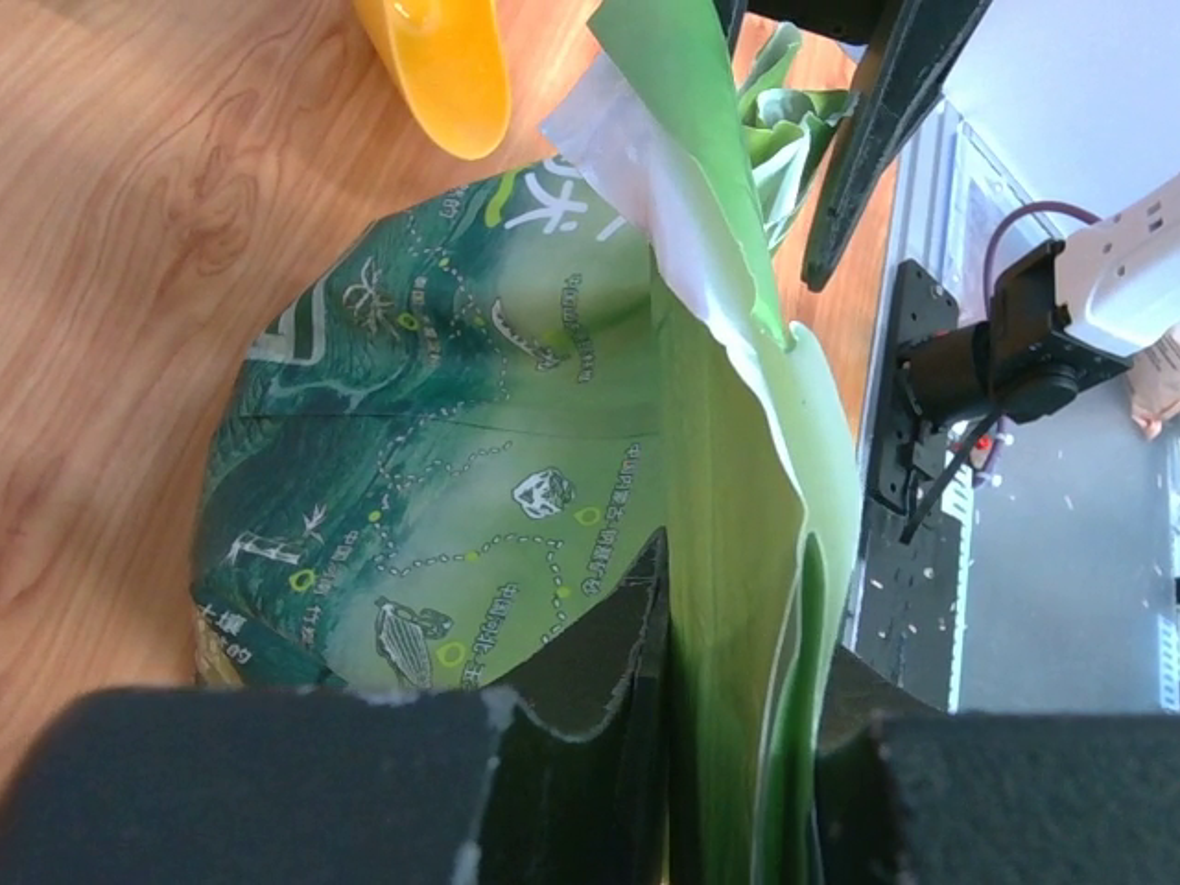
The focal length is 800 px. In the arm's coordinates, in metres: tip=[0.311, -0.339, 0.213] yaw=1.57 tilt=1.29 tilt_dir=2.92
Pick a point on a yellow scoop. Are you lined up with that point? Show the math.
Yellow scoop: at (443, 45)
Where the gripper would land, going straight down: (369, 626)
Offset right in the image ≈ -0.014 m (measured parallel to the ground, though from here the point appears right of the landing spot)
Offset up in the image ≈ 0.243 m
Image right, in the arm's axes = (cos(yaw), sin(yaw)) = (cos(1.57), sin(1.57)) = (0.001, 1.000)
Image up, in the arm's axes = (-sin(yaw), cos(yaw)) = (-1.000, 0.001)
Move = offset right × image right + offset up × image up = -0.014 × (0.001, 1.000) + 0.243 × (-1.000, 0.001) = (-0.243, -0.014) m
Goal = tip + move = (0.311, -0.339) + (-0.243, -0.014) = (0.068, -0.353) m
Length of the move = √((-0.243)² + (-0.014)²) = 0.243 m
Lined up (within 0.02 m)? 0.243 ≥ 0.02, so no
